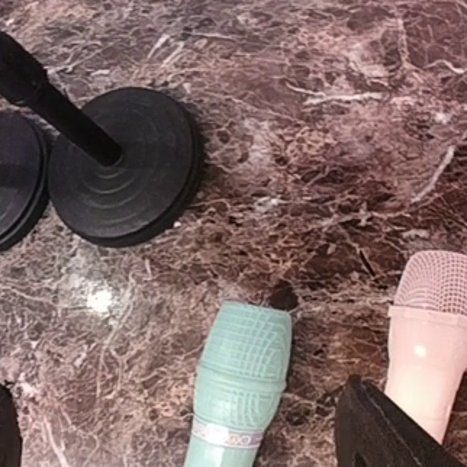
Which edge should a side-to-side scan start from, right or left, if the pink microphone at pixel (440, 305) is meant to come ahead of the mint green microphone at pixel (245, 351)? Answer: right
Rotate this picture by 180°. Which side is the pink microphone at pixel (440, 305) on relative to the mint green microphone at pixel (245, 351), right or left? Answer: left
